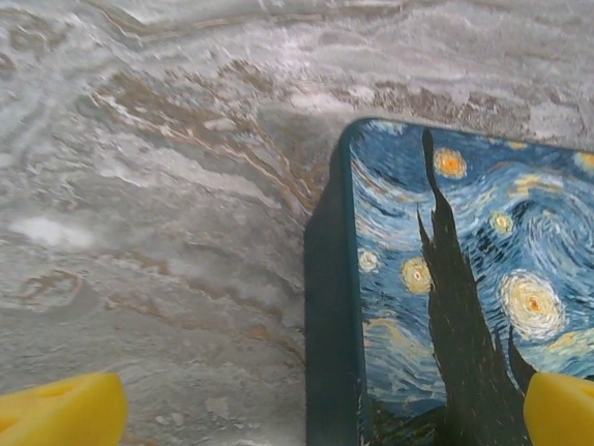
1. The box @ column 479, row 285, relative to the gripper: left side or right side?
I'd say right.
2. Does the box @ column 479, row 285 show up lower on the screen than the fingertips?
No.
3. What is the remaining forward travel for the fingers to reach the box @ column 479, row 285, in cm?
4.1 centimetres from the fingertips.
